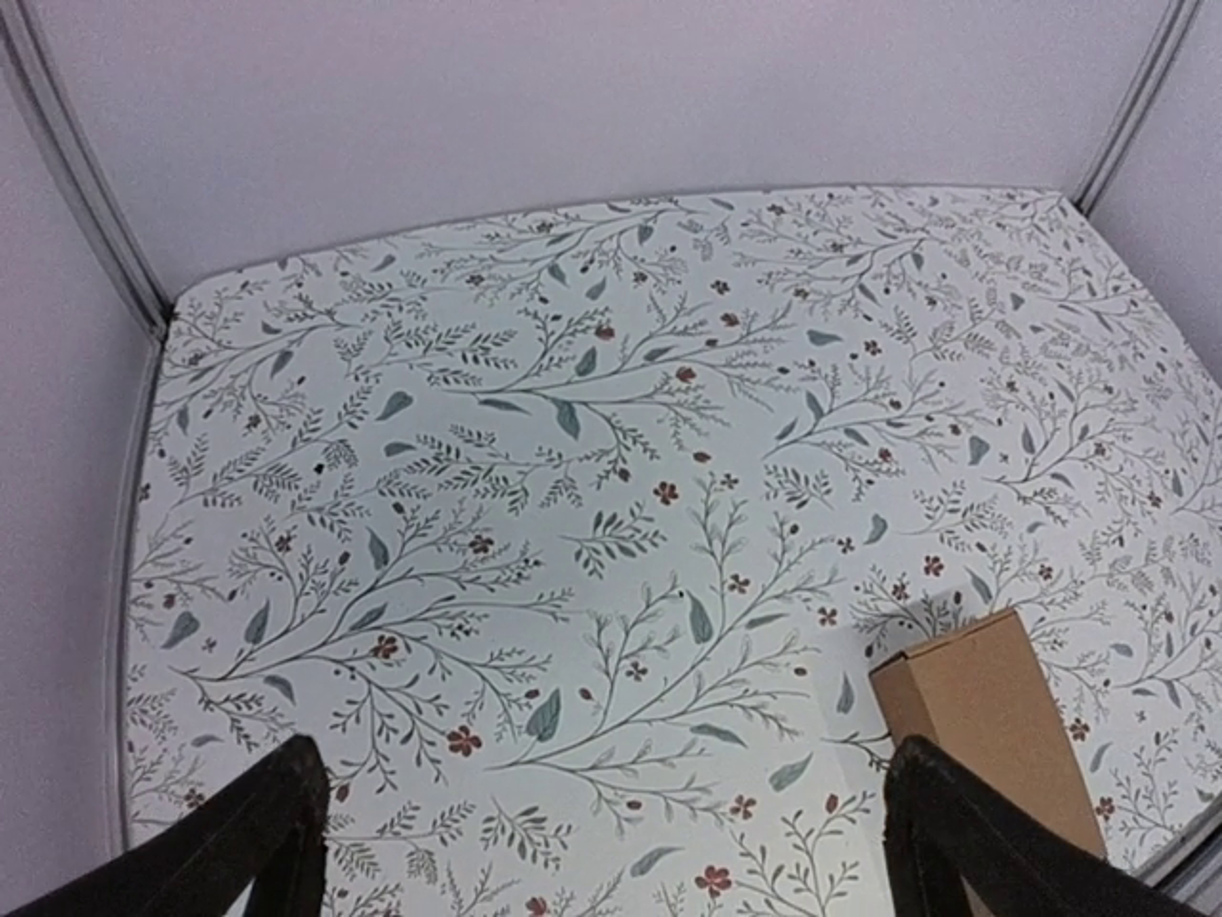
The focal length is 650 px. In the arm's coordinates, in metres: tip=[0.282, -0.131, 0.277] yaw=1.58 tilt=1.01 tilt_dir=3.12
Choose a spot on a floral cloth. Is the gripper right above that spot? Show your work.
Floral cloth: at (554, 511)
Spot straight below the gripper: (579, 816)
Offset right in the image ≈ -0.019 m
Offset up in the image ≈ 0.194 m
Image right, in the arm's axes = (cos(yaw), sin(yaw)) = (cos(1.58), sin(1.58)) = (-0.009, 1.000)
Image up, in the arm's axes = (-sin(yaw), cos(yaw)) = (-1.000, -0.009)
Move = offset right × image right + offset up × image up = -0.019 × (-0.009, 1.000) + 0.194 × (-1.000, -0.009) = (-0.194, -0.021) m
Goal = tip + move = (0.282, -0.131) + (-0.194, -0.021) = (0.088, -0.152) m
Length of the move = √((-0.194)² + (-0.021)²) = 0.195 m
Lined up (within 0.02 m)? 0.195 ≥ 0.02, so no
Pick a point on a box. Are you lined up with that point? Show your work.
Box: at (969, 688)
Spot straight below the gripper: (579, 816)
Offset right in the image ≈ 0.219 m
Offset up in the image ≈ 0.053 m
Image right, in the arm's axes = (cos(yaw), sin(yaw)) = (cos(1.58), sin(1.58)) = (-0.009, 1.000)
Image up, in the arm's axes = (-sin(yaw), cos(yaw)) = (-1.000, -0.009)
Move = offset right × image right + offset up × image up = 0.219 × (-0.009, 1.000) + 0.053 × (-1.000, -0.009) = (-0.055, 0.219) m
Goal = tip + move = (0.282, -0.131) + (-0.055, 0.219) = (0.227, 0.088) m
Length of the move = √((-0.055)² + 0.219²) = 0.226 m
Lined up (within 0.02 m)? 0.226 ≥ 0.02, so no
